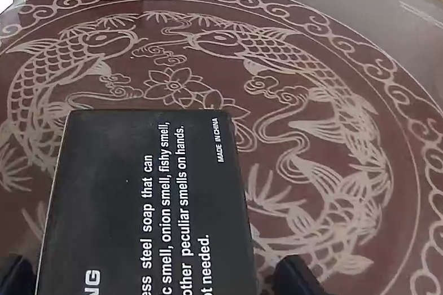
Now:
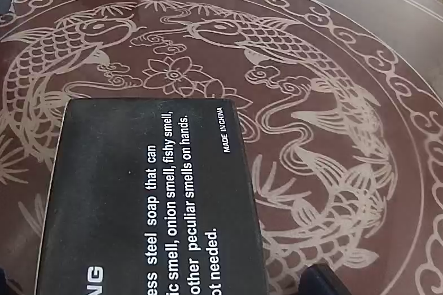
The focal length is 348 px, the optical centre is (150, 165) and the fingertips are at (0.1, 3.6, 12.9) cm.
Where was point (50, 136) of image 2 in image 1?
[53, 146]
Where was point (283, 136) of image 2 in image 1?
[279, 145]
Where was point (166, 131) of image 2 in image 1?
[162, 142]
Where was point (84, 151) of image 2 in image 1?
[84, 161]
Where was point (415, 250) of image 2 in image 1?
[410, 257]
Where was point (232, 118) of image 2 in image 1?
[227, 129]
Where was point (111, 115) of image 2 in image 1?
[110, 127]
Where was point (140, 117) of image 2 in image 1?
[138, 128]
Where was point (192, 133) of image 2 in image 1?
[188, 144]
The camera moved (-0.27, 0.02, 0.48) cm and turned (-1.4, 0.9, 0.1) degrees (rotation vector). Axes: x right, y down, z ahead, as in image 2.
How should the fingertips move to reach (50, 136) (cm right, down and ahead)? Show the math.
Same point in image 1: (53, 146)
Lens distortion: small
With the camera's turn undone = (53, 146) rotated by (1.4, -0.9, -0.1) degrees = (47, 138)
Shift in x = 47 - 50 = -3 px, too small to triangulate
Depth by eye ~ 15.3 cm
Right of the camera ~ -4.6 cm
Down from the camera ~ -1.3 cm
From the fingertips = (right, down, depth) - fingertips = (-4.6, -1.3, 15.3) - (0.1, 3.6, 12.9) = (-4.7, -4.9, 2.4) cm
Is that point where the fingertips would close? no
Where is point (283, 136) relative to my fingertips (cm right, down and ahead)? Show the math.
Same point in image 1: (279, 145)
Lens distortion: small
With the camera's turn undone = (279, 145) rotated by (1.4, -0.9, -0.1) degrees = (273, 136)
Shift in x = 273 - 283 = -10 px
Pixels from centre = 273 - 150 = 123 px
Depth = (focal length * move right - pixels from centre * move ahead) / shift = (348 * (-0.27) - 123 * 0.48) / (-10) = (-93.96 - 59.04) / (-10) = -153 / (-10) = 15.3 cm
Right of the camera ~ 6.1 cm
Down from the camera ~ -1.3 cm
From the fingertips = (right, down, depth) - fingertips = (6.1, -1.3, 15.3) - (0.1, 3.6, 12.9) = (6.0, -4.9, 2.4) cm
Is that point where the fingertips would close? no
